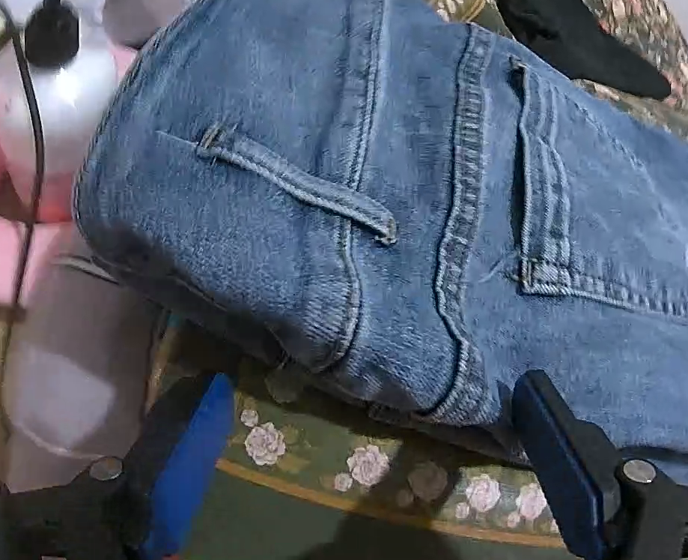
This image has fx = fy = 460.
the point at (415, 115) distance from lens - 142 mm.
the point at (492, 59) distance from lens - 172 mm.
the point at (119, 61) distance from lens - 256 mm.
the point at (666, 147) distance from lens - 231 mm.
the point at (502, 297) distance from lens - 127 mm.
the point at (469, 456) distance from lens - 120 mm.
